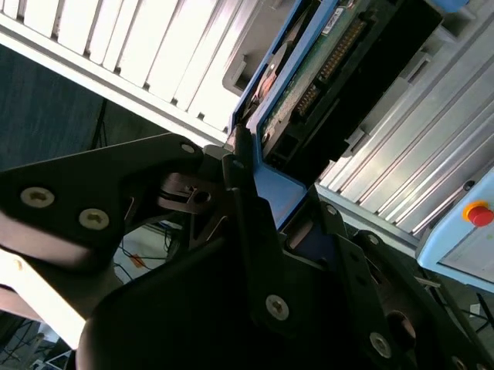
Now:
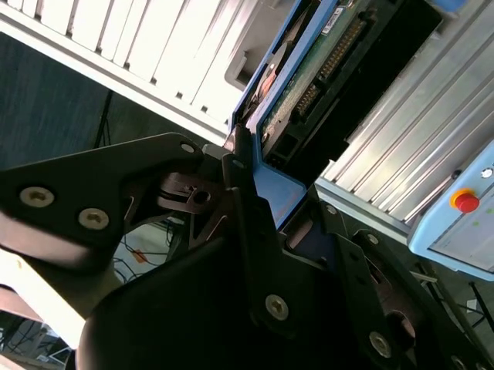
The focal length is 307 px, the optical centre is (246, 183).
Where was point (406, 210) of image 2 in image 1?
[414, 222]
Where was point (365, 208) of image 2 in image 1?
[371, 219]
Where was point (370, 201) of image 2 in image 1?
[377, 212]
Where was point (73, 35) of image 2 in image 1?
[59, 37]
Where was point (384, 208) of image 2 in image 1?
[391, 220]
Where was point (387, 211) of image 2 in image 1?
[395, 223]
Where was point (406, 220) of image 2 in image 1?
[414, 232]
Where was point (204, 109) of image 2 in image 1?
[200, 116]
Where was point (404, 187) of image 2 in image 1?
[413, 198]
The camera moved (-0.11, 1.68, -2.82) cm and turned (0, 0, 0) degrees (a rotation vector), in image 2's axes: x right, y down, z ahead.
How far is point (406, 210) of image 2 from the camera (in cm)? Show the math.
In image 1: (414, 222)
Lens distortion: small
Without the rotation = (414, 222) rotated by (0, 0, 0) degrees = (414, 222)
Disparity in y = 222 - 210 = 12 px
Pixels from centre = 222 - 183 = 39 px
Depth = (focal length · move down - pixels from centre · move ahead) / disparity = (307 · 1.68 - 39 · (-2.82)) / 12 = (515.76 - (-109.98)) / 12 = 625.74 / 12 = 52.1 cm
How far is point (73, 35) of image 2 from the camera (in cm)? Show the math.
In image 1: (59, 37)
Lens distortion: small
Without the rotation = (59, 37) rotated by (0, 0, 0) degrees = (59, 37)
Disparity in x = 59 - 73 = -14 px
Pixels from centre = 59 - 246 = -187 px
Depth = (focal length · move right - pixels from centre · move ahead) / disparity = (307 · (-0.11) - (-187) · (-2.82)) / (-14) = (-33.77 - 527.34) / (-14) = -561.11 / (-14) = 40.1 cm
